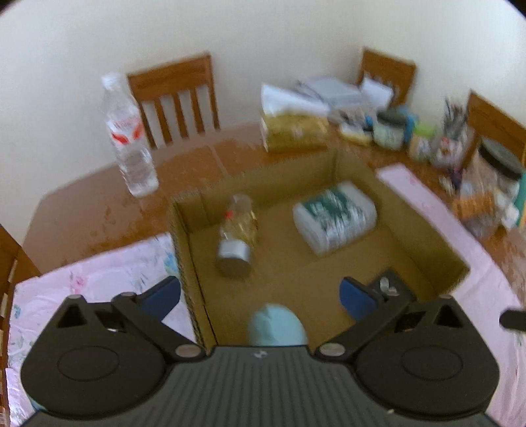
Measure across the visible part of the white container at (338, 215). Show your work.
True size ≈ 6.9 cm
Opposite edges: (323, 191), (348, 243)
Apparent size = sqrt((348 - 323)^2 + (243 - 191)^2) = 58 px
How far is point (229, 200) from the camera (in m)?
0.313
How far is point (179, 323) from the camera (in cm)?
24.1
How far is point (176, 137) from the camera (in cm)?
108.2
